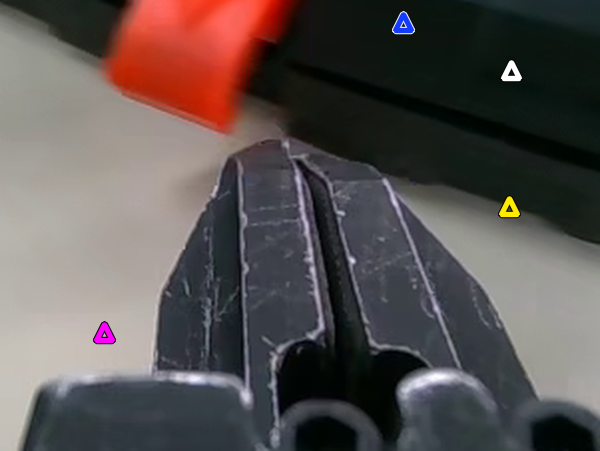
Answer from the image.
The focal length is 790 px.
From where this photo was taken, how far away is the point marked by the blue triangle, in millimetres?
The depth is 161 millimetres.
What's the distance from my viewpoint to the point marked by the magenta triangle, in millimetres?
Estimated at 167 millimetres.
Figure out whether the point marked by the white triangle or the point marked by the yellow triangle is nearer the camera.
The point marked by the white triangle, by the look of it.
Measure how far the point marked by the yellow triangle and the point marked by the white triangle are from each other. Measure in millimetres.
Close to 40 millimetres.
